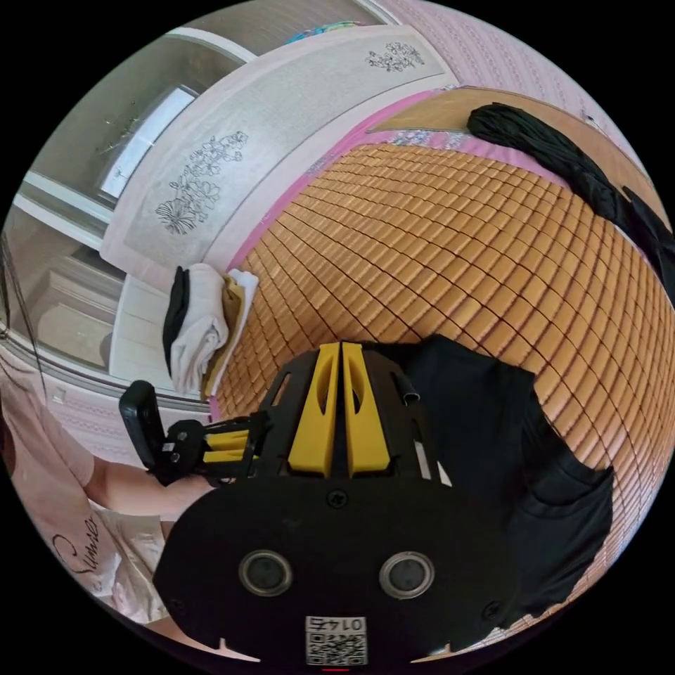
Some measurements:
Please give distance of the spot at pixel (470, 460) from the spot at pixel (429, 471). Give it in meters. 0.171 meters.
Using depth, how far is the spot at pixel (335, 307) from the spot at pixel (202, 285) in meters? 0.388 meters.
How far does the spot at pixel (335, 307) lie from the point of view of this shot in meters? 0.332 meters.
